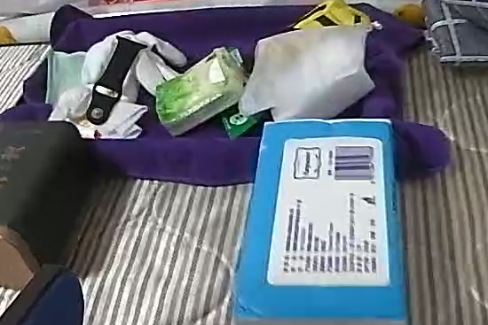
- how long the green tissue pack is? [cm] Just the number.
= 8.6
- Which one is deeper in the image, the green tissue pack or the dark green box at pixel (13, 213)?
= green tissue pack
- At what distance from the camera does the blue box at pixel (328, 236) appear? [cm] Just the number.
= 29.7
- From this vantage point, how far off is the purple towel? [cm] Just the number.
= 40.5
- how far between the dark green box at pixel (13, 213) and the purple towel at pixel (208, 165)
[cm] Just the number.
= 15.1
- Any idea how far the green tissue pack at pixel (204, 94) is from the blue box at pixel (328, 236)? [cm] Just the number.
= 19.9
